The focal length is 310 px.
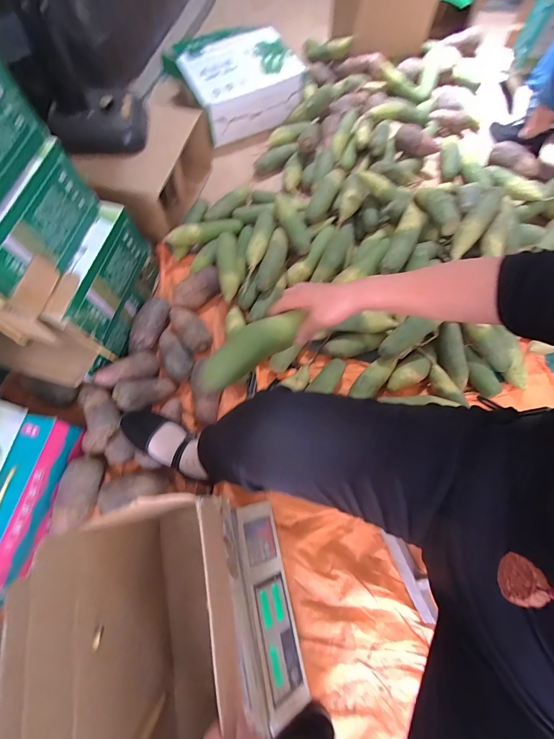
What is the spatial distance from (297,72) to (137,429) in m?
1.259

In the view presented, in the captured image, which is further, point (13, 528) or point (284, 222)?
point (284, 222)

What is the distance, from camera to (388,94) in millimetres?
1154

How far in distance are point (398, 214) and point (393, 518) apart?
772 mm

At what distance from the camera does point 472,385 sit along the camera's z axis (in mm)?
774

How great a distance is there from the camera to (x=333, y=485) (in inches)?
12.88

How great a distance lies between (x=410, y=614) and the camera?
61.8 cm

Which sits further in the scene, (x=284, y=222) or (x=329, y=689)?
(x=284, y=222)

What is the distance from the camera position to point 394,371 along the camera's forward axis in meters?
0.754

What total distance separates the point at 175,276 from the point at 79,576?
2.475 ft

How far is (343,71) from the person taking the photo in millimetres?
1190

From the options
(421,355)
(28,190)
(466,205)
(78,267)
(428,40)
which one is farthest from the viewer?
(428,40)

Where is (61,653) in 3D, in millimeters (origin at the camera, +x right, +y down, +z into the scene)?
(-202, 266, 291)

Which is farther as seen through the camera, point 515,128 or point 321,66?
point 321,66

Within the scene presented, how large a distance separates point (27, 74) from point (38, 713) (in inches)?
52.28

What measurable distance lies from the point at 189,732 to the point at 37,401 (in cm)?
71.0

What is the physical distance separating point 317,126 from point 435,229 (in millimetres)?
613

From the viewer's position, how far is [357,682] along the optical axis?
0.586m

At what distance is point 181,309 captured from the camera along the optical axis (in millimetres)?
809

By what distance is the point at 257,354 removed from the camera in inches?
19.07

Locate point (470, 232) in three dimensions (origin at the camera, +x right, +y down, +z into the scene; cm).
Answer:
(48.3, -34.2, 77.7)

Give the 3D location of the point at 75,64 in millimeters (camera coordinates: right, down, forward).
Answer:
(-493, -747, 761)

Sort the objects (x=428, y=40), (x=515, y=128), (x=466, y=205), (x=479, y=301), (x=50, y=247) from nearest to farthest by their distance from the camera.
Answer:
(x=479, y=301) < (x=50, y=247) < (x=466, y=205) < (x=515, y=128) < (x=428, y=40)
